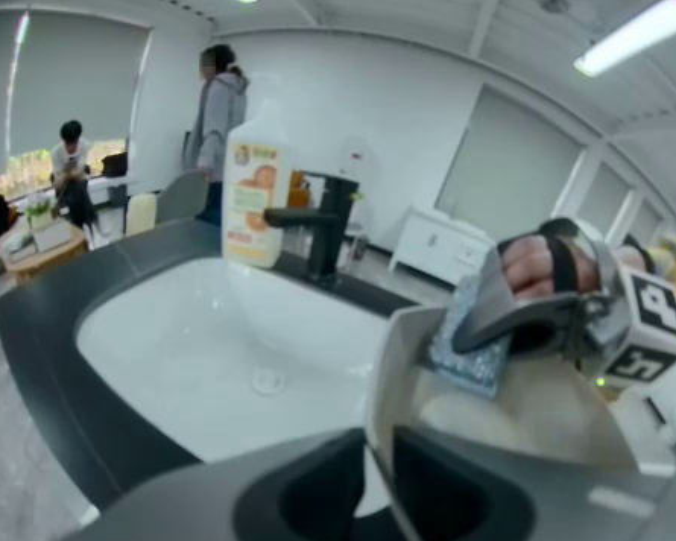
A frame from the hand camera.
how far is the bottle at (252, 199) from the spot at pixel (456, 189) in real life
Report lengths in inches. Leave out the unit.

111.9

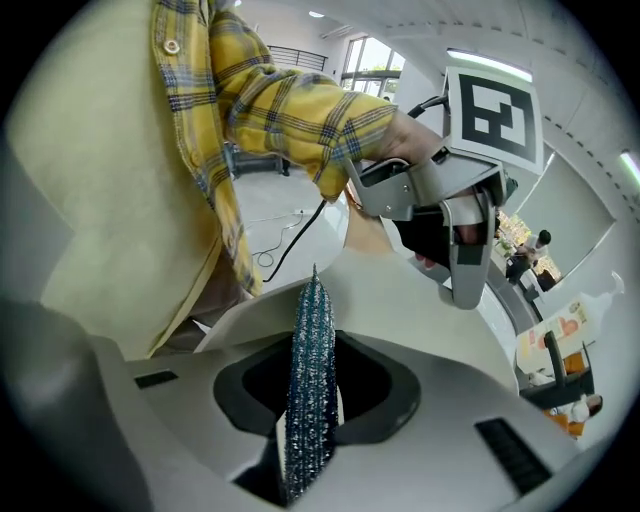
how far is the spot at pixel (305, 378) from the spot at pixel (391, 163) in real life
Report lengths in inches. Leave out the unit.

6.4

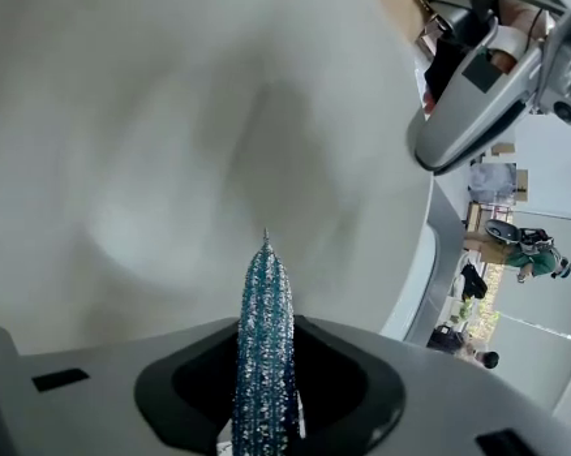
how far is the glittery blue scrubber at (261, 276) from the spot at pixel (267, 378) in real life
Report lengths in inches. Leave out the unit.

1.7

